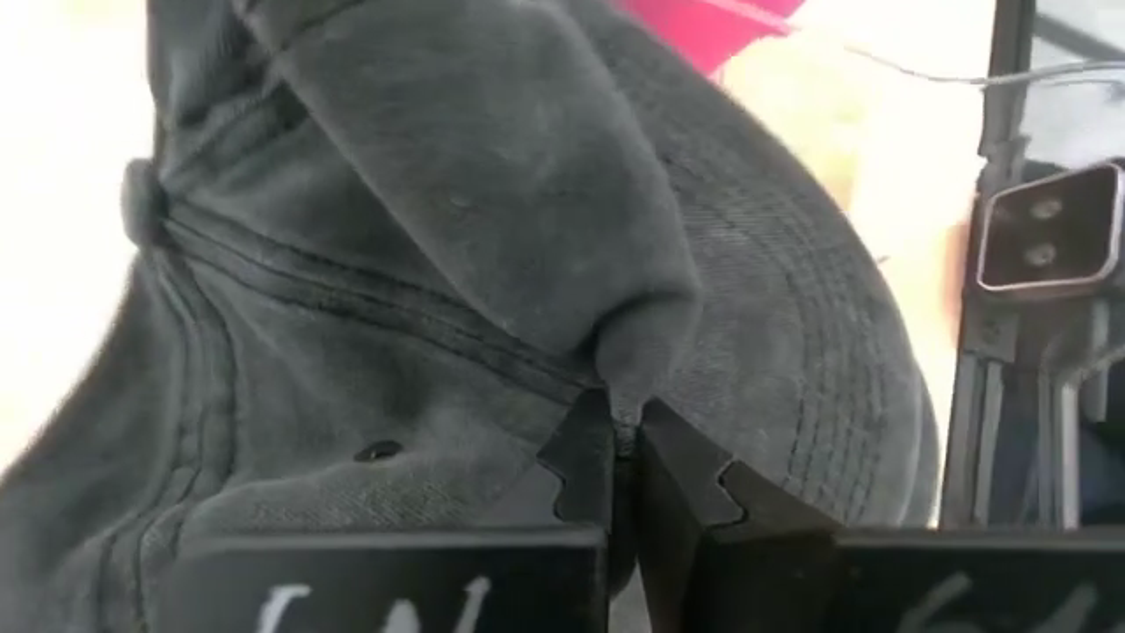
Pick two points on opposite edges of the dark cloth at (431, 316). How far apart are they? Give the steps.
Real size ≈ 18.7 cm
Edges: (118, 316), (899, 316)
Apparent size = 899 - 118 = 781 px
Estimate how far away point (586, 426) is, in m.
0.088
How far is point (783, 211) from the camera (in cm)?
12.7
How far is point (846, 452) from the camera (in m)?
0.128
